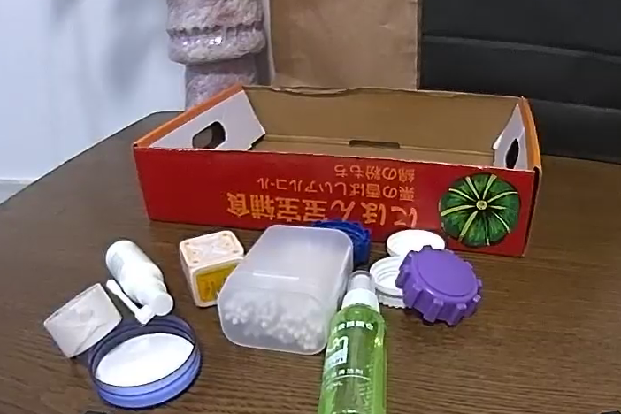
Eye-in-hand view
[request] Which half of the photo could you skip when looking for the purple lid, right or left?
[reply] Left.
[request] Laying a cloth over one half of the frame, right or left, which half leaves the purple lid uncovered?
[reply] Left.
